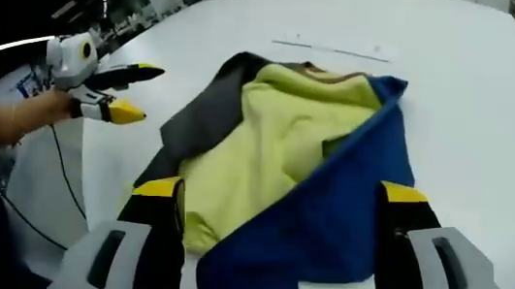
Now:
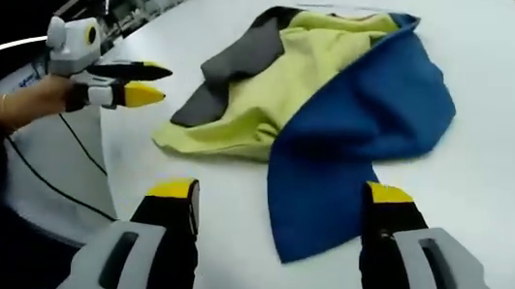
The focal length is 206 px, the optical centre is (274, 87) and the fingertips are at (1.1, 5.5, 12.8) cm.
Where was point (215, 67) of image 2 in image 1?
[174, 130]
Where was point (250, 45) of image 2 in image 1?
[212, 102]
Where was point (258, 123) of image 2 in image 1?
[198, 223]
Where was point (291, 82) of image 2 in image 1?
[239, 174]
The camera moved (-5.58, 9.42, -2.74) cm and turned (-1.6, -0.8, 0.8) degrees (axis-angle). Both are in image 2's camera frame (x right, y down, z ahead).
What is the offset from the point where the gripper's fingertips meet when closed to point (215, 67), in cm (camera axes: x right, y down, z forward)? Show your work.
Same point in image 1: (174, 130)
Lens distortion: too large to triangulate
Depth by eye ≈ 30.4 cm
Right of the camera ≈ -8.9 cm
Down from the camera ≈ -3.0 cm
From the fingertips = (right, down, depth) − fingertips = (-8.9, -3.0, 30.4) − (1.1, 5.5, 12.8) = (-10.0, -8.5, 17.6) cm
Between the fingers? no
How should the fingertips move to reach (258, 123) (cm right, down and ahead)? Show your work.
Same point in image 1: (198, 223)
Lens distortion: too large to triangulate
Depth by eye ≈ 19.6 cm
Right of the camera = (x − centre x) × depth ÷ focal length = (258 − 274) × 19.6 ÷ 206 = -1.5 cm
Down from the camera = (y − centre y) × depth ÷ focal length = (123 − 87) × 19.6 ÷ 206 = 3.4 cm
From the fingertips = (right, down, depth) − fingertips = (-1.5, 3.4, 19.6) − (1.1, 5.5, 12.8) = (-2.6, -2.1, 6.8) cm
Between the fingers? no
